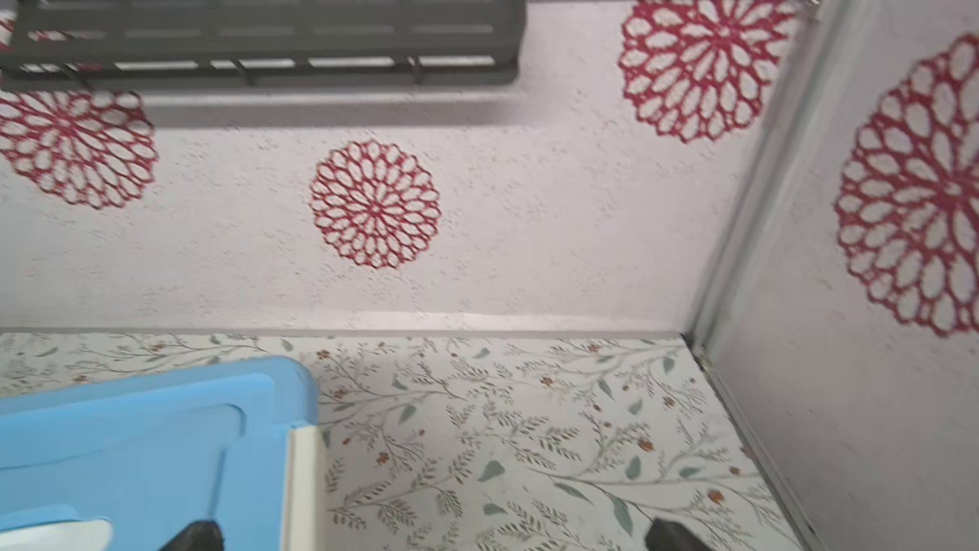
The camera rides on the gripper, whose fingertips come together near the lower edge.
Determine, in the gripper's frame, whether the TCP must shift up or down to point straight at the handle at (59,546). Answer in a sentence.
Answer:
To aim directly at the handle at (59,546), the end effector must shift, in its own frame, down.
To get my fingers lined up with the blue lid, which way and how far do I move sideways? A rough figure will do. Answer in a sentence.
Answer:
The side offset from the fingertips to the blue lid works out to 17 centimetres to the left.
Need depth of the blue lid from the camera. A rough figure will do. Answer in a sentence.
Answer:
Relative to the camera, the blue lid sits at a depth of 28 centimetres.
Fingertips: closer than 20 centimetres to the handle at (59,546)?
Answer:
No
